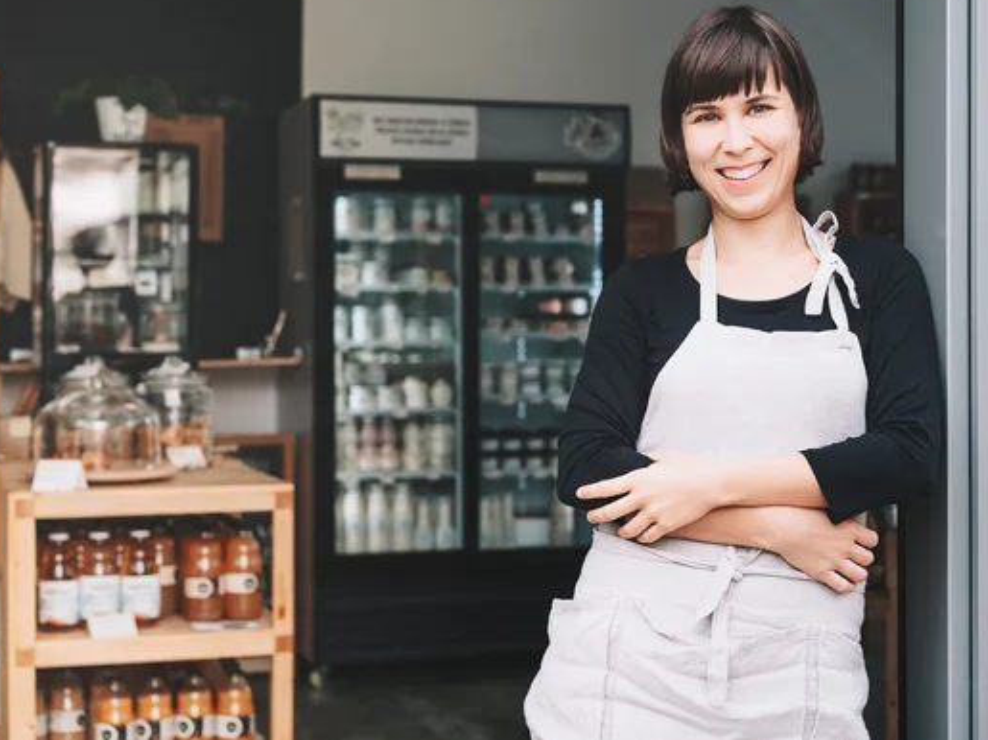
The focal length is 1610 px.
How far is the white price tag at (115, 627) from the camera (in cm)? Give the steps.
Edge pixels: (86, 627), (137, 624)
Real size ≈ 11.2 cm
Size in pixels = √((137 - 86)² + (627 - 624)²) = 51 px
Distance = focal length × real size / size in pixels = 1610 × 11.2 / 51 = 353.6 cm
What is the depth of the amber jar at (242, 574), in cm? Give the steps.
Edge pixels: (242, 529), (241, 620)
Real size ≈ 21.0 cm
Size in pixels = √((242 - 241)² + (620 - 529)²) = 91 px
Distance = focal length × real size / size in pixels = 1610 × 21.0 / 91 = 371.5 cm
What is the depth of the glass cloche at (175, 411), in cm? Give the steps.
Edge pixels: (161, 362), (206, 465)
Real size ≈ 32.8 cm
Size in pixels = √((206 - 161)² + (465 - 362)²) = 112 px
Distance = focal length × real size / size in pixels = 1610 × 32.8 / 112 = 471.5 cm
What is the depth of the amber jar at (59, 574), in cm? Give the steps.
Edge pixels: (56, 531), (59, 629)
Real size ≈ 21.8 cm
Size in pixels = √((59 - 56)² + (629 - 531)²) = 98 px
Distance = focal length × real size / size in pixels = 1610 × 21.8 / 98 = 358.1 cm
